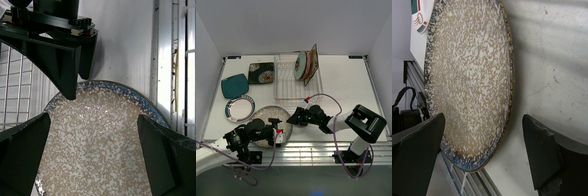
The distance between the lens and the plate at (97,151) is 268 mm.
The range from the camera to the spot at (160,38) is 247 mm.
The 3D distance between the spot at (188,124) and the plate at (97,151) comes to 145 mm.
Along the camera's viewing axis, the spot at (56,40) is 180 mm out.
Between the spot at (153,66) and the spot at (47,119), the object deeper in the scene is the spot at (153,66).
In camera coordinates, the spot at (174,98) has a depth of 230 mm.
In this image, the depth of the spot at (188,124) is roughly 218 mm.
